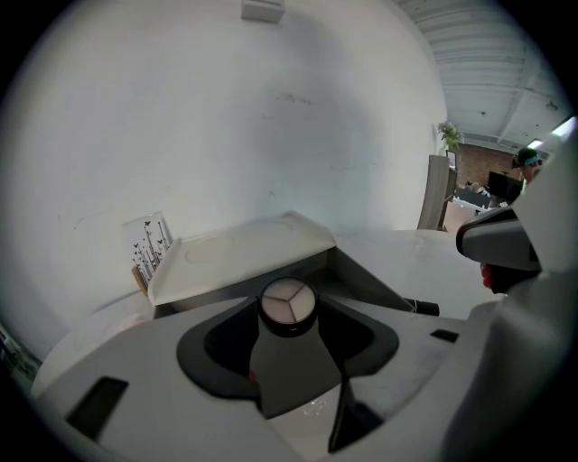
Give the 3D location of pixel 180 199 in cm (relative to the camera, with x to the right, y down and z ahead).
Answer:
(-18.7, -5.3, 19.6)

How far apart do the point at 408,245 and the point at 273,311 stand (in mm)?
369

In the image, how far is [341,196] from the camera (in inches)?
13.53

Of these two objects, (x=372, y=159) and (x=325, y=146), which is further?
(x=372, y=159)

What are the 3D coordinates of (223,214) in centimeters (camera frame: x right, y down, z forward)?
(-12.1, -3.1, 23.8)

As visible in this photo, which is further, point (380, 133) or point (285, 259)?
point (380, 133)

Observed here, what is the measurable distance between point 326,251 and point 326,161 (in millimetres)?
216

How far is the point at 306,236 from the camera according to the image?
203mm

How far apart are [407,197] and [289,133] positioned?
65.2 cm

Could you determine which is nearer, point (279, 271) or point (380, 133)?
point (279, 271)

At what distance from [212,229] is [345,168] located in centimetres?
33.9

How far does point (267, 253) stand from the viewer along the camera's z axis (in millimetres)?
176

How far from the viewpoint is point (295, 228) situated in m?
0.230

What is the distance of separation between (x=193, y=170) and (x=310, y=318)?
26.1cm

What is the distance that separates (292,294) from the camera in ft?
0.325

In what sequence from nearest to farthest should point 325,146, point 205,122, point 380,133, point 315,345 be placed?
point 315,345
point 205,122
point 325,146
point 380,133

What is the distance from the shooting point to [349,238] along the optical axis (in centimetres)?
34.9

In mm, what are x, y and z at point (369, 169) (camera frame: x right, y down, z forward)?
(244, -186, 357)

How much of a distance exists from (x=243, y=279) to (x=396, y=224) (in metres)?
0.704

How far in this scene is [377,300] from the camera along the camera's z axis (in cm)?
13.5

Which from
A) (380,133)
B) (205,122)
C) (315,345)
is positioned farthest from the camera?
(380,133)

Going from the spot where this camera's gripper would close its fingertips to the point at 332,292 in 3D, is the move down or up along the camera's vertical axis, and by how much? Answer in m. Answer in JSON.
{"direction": "down", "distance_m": 0.038}

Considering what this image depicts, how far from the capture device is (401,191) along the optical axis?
48.6 cm

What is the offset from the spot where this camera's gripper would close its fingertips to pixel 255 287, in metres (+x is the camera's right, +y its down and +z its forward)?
(-0.050, 0.018, 0.051)

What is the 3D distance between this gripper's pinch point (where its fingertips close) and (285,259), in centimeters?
5.7

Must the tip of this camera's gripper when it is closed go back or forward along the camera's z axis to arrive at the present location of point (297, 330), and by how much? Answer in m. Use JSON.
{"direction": "back", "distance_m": 0.023}

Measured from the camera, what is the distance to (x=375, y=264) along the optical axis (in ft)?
0.793
